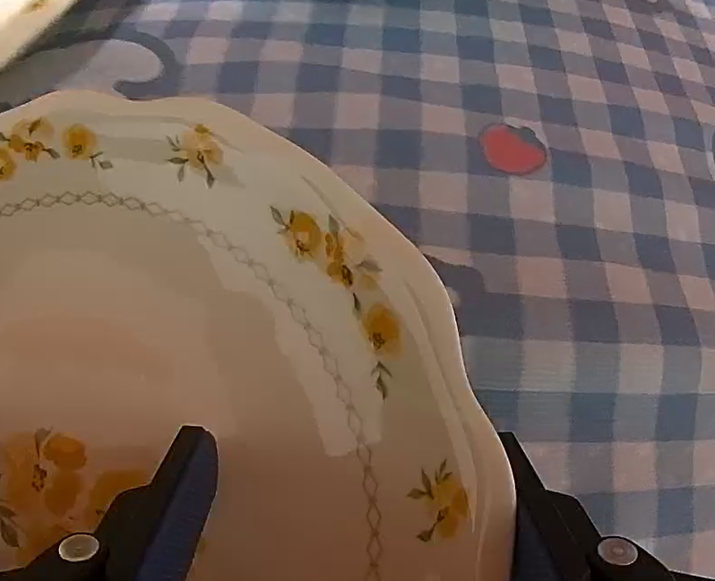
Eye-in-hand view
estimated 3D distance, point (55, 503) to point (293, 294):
83 millimetres
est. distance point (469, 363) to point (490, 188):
60 millimetres
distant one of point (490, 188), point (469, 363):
point (490, 188)
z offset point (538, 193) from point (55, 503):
55 millimetres
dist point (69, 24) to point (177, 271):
163 millimetres
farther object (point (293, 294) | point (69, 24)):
point (69, 24)
